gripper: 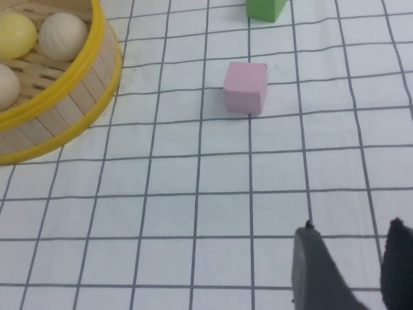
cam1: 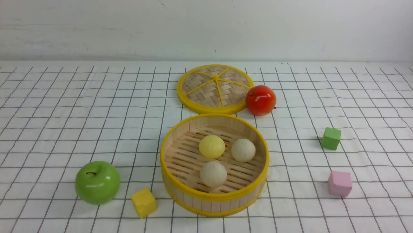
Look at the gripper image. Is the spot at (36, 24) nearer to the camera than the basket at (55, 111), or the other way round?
The basket at (55, 111).

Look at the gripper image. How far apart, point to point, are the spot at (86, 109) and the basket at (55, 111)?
36 mm.

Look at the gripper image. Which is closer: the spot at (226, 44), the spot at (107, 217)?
The spot at (107, 217).

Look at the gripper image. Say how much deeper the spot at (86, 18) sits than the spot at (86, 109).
60 mm.

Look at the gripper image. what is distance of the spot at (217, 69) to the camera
416 mm.

